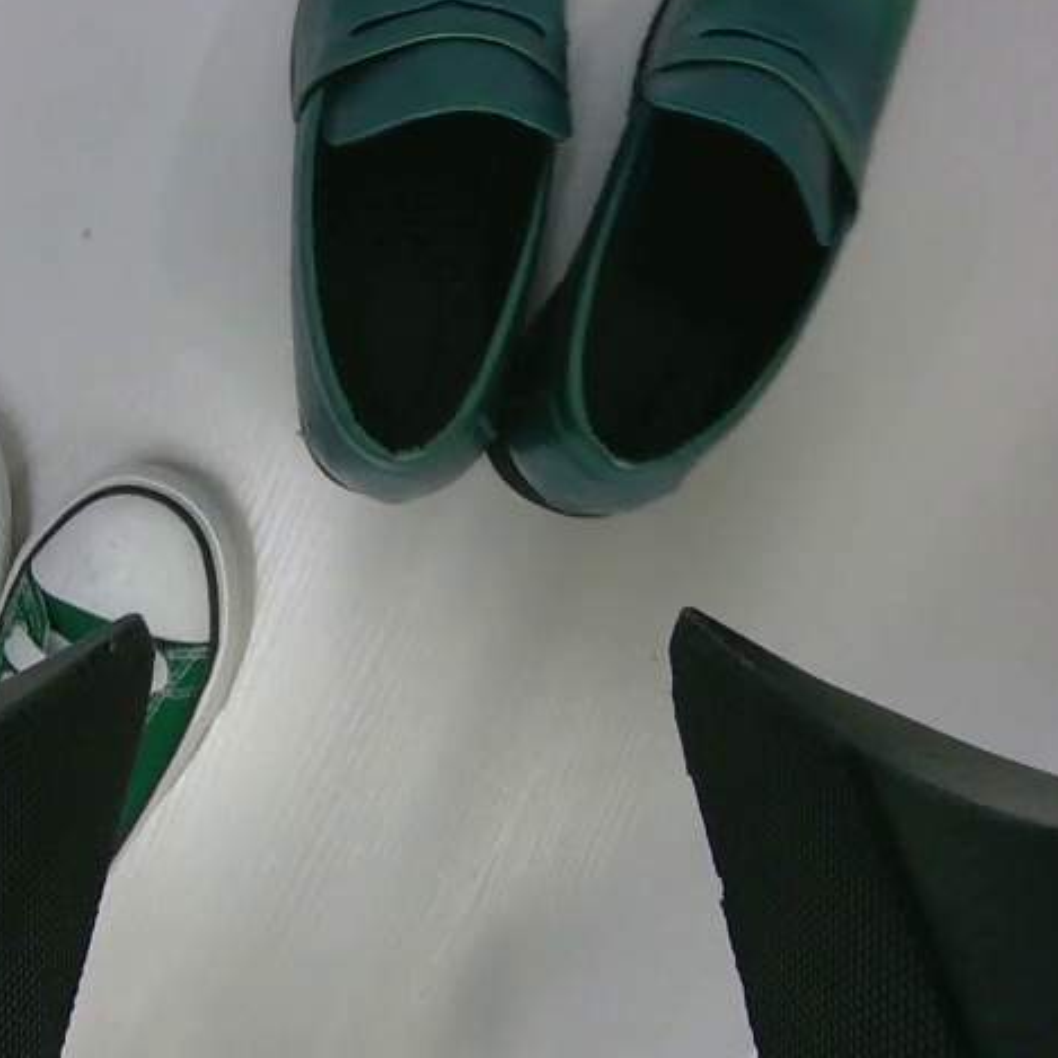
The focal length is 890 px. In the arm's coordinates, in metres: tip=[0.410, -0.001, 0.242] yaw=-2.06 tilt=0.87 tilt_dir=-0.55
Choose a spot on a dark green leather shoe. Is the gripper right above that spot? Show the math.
Dark green leather shoe: at (429, 77)
Spot straight below the gripper: (375, 560)
Offset right in the image: about 0.015 m
Offset up in the image: about 0.154 m
Image right, in the arm's axes = (cos(yaw), sin(yaw)) = (cos(-2.06), sin(-2.06)) = (-0.470, -0.883)
Image up, in the arm's axes = (-sin(yaw), cos(yaw)) = (0.883, -0.470)
Move = offset right * image right + offset up * image up = 0.015 * (-0.470, -0.883) + 0.154 * (0.883, -0.470) = (0.129, -0.086) m
New position = tip + move = (0.410, -0.001) + (0.129, -0.086) = (0.539, -0.087) m
Distance to move = sqrt(0.129^2 + (-0.086)^2) = 0.155 m
Lined up (within 0.02 m)? 0.155 >= 0.02, so no
